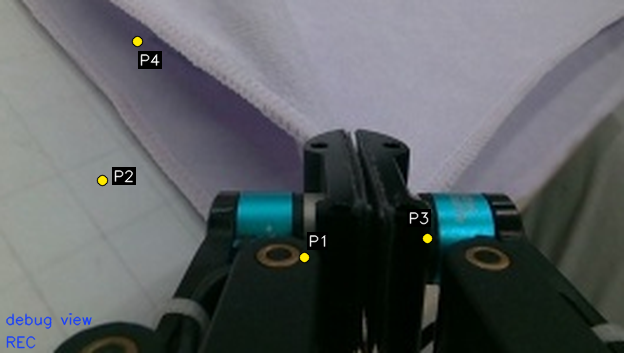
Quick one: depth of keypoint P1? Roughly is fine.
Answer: 7 centimeters
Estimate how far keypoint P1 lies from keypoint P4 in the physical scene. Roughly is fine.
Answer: 13 centimeters
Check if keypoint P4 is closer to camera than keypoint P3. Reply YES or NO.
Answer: NO
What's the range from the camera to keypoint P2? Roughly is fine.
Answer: 14 centimeters
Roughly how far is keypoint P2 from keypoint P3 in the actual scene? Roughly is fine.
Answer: 10 centimeters
